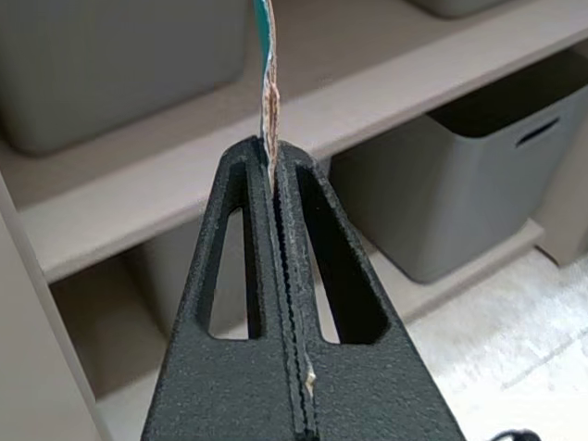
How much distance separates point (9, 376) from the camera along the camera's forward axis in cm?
43.1

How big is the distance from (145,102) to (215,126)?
0.064 meters

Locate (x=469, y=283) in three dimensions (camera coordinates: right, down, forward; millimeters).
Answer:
(260, 93, 959)

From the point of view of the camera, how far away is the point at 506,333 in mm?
922

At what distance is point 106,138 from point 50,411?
23.4cm

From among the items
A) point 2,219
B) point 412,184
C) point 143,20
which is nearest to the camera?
point 2,219

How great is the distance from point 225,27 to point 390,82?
172 mm

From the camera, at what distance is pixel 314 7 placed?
0.656 metres

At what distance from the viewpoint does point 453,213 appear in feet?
2.587

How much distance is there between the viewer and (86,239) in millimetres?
437

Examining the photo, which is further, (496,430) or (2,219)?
(496,430)

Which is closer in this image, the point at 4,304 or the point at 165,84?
the point at 4,304

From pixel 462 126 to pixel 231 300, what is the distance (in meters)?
0.411

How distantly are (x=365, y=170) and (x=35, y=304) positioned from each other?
55.2cm

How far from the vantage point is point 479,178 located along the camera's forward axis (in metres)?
0.752

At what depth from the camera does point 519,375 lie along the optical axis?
882 mm

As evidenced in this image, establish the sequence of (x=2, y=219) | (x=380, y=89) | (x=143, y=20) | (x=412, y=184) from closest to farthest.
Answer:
(x=2, y=219) → (x=143, y=20) → (x=380, y=89) → (x=412, y=184)

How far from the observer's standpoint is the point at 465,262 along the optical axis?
93.5 centimetres

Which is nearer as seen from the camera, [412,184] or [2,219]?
[2,219]

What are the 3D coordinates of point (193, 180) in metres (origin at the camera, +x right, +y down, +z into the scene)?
(-0.083, -0.033, 0.485)

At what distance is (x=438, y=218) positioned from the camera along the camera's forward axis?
0.795 meters

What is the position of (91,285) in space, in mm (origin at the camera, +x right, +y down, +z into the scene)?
(-292, 94, 845)

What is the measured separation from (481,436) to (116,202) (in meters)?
0.591
